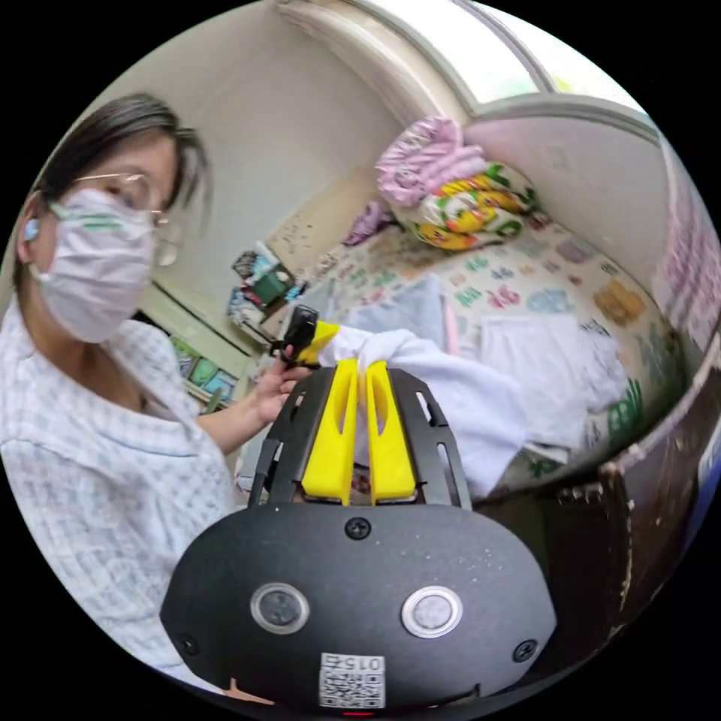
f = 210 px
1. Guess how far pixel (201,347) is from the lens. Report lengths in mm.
3016 millimetres.
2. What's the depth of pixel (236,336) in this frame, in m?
3.637 metres.
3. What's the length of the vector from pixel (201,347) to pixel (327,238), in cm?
271.7 centimetres.
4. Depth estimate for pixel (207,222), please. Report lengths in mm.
2284 millimetres.
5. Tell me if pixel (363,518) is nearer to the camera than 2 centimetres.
No.
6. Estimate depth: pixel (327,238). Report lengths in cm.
264.9 centimetres.
